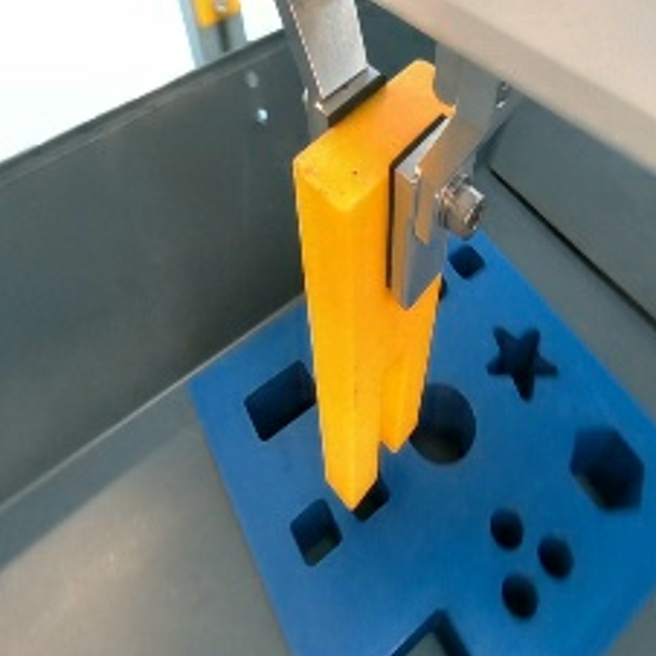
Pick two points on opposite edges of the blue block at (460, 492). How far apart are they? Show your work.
True span ≈ 23.5 cm
Opposite edges: (262, 571), (648, 418)
Span in the image = √((648 − 262)² + (571 − 418)²) = 415 px
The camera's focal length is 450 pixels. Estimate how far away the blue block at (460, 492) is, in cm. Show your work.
Depth = focal length × true span / span in the image = 450 × 23.5 / 415 = 25.5 cm
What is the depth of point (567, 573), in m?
0.237
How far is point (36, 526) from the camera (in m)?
0.302
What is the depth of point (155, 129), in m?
0.282
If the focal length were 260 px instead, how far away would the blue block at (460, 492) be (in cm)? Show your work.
Depth = focal length × true span / span in the image = 260 × 23.5 / 415 = 14.7 cm
